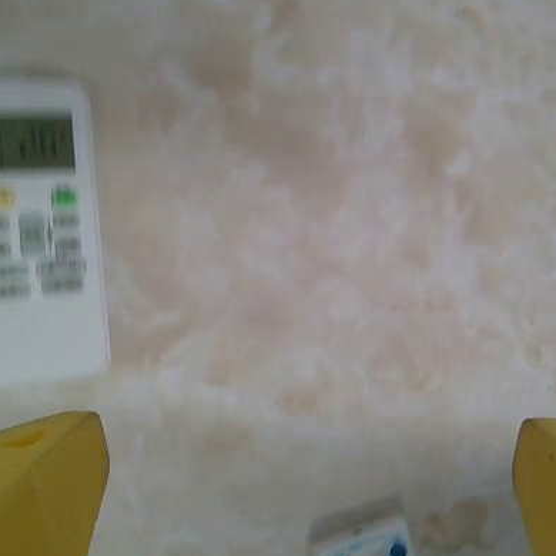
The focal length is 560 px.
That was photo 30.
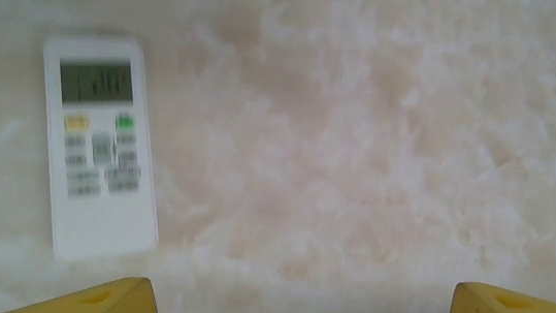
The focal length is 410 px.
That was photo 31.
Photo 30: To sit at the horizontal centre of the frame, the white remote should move right.
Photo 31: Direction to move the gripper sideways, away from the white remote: right.
